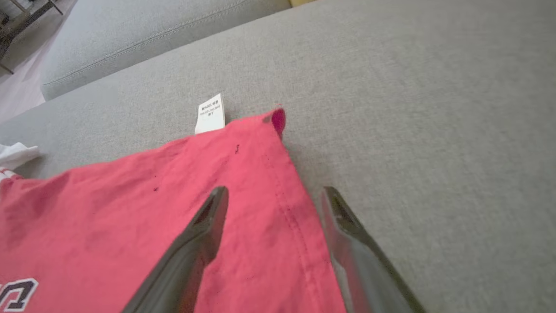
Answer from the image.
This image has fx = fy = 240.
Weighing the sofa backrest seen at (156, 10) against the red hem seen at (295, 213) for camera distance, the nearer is the red hem.
